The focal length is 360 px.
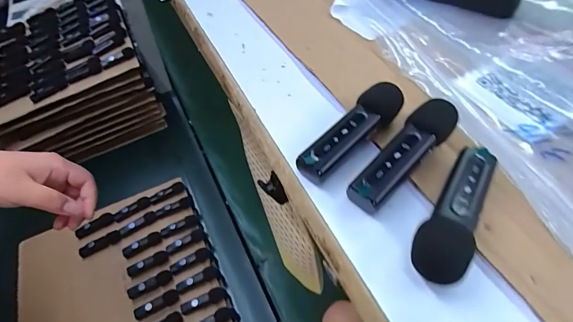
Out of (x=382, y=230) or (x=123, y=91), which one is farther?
(x=123, y=91)

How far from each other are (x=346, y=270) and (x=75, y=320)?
56.2cm

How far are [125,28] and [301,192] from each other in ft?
2.469

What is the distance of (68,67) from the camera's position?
2.246ft

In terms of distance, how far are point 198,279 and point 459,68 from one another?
1.595 feet

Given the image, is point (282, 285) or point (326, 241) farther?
point (282, 285)

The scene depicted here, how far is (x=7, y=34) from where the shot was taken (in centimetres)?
78.2

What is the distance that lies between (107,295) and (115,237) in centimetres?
9.5

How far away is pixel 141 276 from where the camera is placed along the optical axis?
57.5 centimetres

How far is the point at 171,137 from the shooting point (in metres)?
0.796

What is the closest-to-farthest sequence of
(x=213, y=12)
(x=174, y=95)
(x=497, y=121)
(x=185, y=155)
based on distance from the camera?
(x=497, y=121)
(x=213, y=12)
(x=185, y=155)
(x=174, y=95)

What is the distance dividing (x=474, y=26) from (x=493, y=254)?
6.69 inches

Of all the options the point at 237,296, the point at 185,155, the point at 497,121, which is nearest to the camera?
the point at 497,121

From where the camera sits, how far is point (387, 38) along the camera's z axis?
9.02 inches

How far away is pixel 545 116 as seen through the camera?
0.600ft

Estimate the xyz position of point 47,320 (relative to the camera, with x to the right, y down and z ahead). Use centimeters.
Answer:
(-36.1, 24.0, 54.6)

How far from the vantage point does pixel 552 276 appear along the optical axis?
13.5 centimetres

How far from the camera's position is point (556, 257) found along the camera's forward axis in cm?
13.9

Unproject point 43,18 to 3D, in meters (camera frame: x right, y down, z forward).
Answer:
(-0.551, -0.323, 0.792)

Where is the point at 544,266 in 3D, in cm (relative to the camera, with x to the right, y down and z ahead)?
(9.6, 3.9, 13.7)

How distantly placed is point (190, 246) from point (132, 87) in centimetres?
33.4

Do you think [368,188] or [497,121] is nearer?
[368,188]

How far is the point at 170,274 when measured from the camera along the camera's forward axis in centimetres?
57.4
